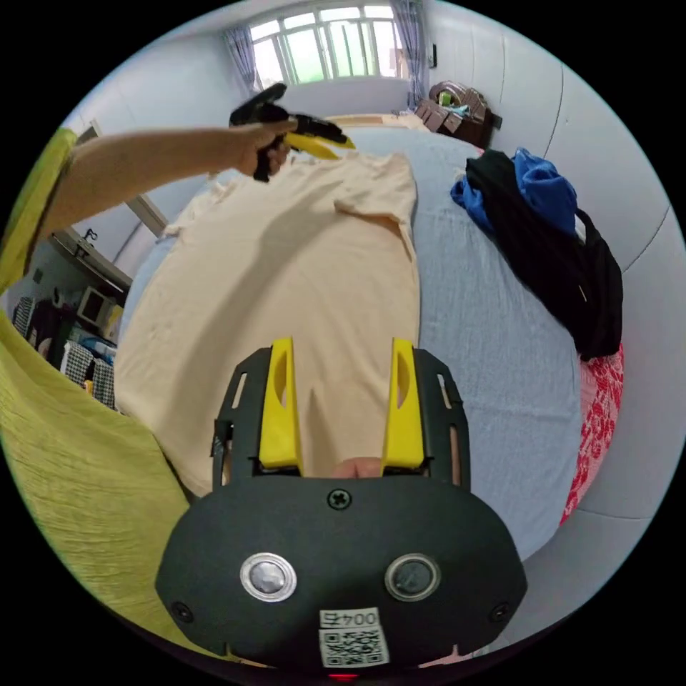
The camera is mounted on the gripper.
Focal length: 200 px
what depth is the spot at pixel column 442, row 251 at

That's 254 mm.

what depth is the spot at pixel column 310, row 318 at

That's 237 mm.

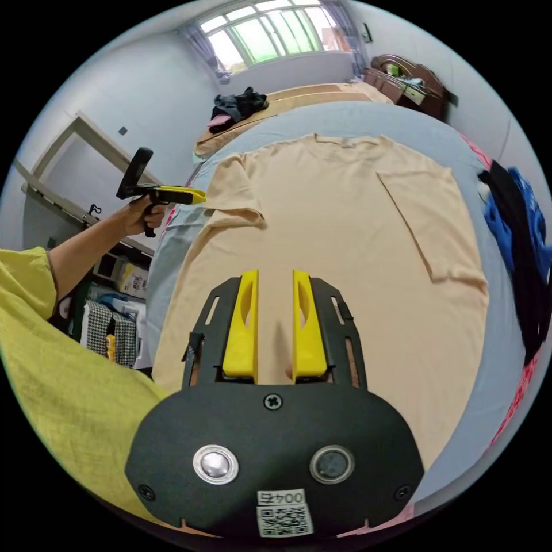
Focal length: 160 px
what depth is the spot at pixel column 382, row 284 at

That's 193 mm.

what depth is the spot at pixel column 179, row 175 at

That's 1701 mm.

